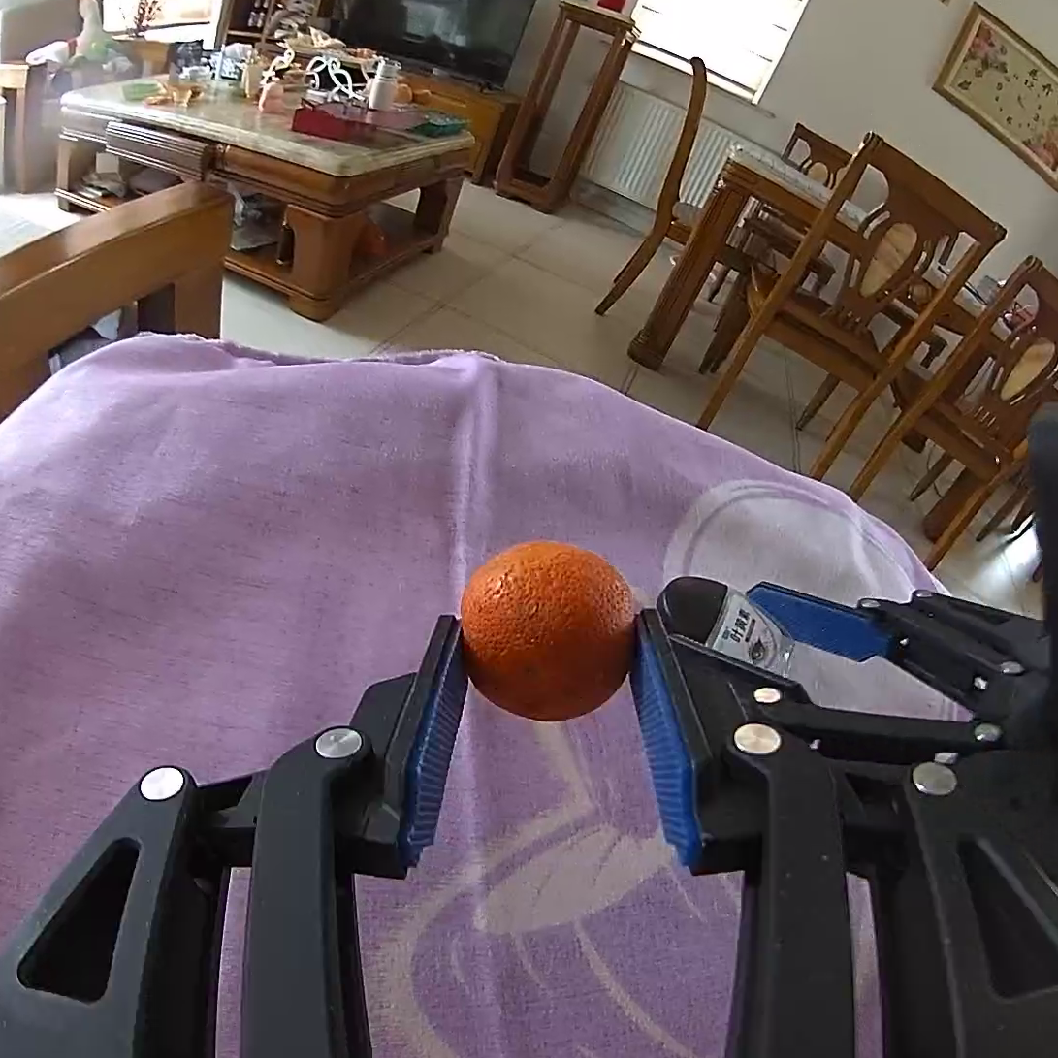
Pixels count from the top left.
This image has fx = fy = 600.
<question>How broad is the orange in centimetres?</question>
<answer>About 3.4 cm</answer>
<question>What's the distance to the orange from the camera position in centimetres?</question>
<answer>About 11.2 cm</answer>
